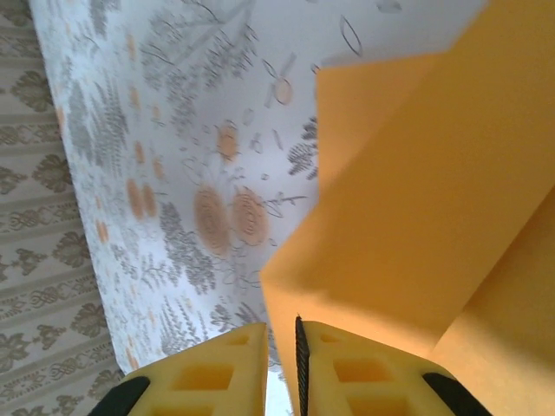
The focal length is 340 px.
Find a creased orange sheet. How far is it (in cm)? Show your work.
Pixel: (401, 238)
Edges: (365, 147), (502, 254)
Size in the image = sqrt((502 - 365)^2 + (254 - 147)^2) = 174 px
True size: about 4.4 cm
Depth = focal length * true size / size in the image = 340 * 4.4 / 174 = 8.6 cm
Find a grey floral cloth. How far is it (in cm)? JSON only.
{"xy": [186, 97], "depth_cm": 19.1}
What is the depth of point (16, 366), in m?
0.576
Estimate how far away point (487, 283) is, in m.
0.085
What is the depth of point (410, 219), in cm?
9.2
